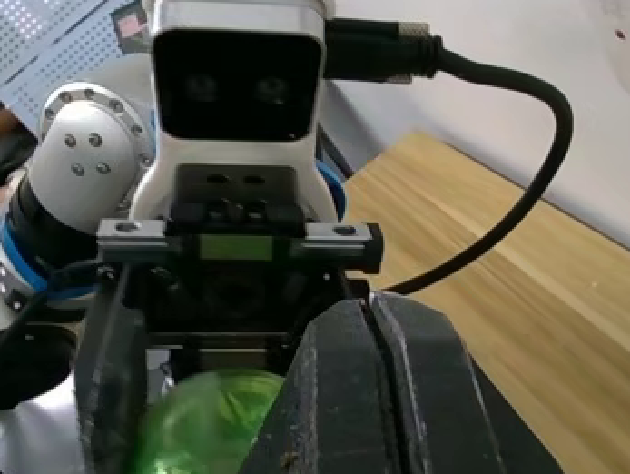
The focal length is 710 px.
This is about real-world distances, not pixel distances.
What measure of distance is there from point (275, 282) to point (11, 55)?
4.208ft

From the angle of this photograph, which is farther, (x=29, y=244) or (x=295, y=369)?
(x=29, y=244)

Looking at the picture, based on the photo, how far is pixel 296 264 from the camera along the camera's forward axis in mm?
191

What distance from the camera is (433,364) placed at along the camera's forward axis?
75 mm

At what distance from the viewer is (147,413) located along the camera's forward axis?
157 millimetres

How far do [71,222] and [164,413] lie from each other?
0.18m

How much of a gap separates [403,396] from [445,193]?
559mm

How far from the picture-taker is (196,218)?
182 millimetres

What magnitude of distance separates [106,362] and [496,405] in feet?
0.36

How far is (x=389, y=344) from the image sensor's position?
78 millimetres

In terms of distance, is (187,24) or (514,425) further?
(187,24)

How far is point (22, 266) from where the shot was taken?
32.7 cm

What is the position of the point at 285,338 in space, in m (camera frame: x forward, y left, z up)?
(0.197, 0.008, -0.028)

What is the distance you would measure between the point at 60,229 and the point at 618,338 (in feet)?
1.02

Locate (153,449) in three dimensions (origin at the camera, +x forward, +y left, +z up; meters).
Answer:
(0.141, 0.032, -0.042)

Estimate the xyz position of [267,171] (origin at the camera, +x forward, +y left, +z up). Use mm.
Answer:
(200, 13, 18)

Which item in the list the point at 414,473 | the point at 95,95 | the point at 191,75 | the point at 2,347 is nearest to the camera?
the point at 414,473

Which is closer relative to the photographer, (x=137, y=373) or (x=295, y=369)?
(x=295, y=369)

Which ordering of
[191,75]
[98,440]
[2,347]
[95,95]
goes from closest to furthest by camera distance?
1. [98,440]
2. [191,75]
3. [95,95]
4. [2,347]

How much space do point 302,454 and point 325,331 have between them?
1.8cm

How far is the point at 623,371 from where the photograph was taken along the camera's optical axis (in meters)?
0.39

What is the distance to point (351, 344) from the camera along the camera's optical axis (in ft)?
0.26

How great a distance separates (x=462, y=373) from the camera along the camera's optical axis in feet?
0.24
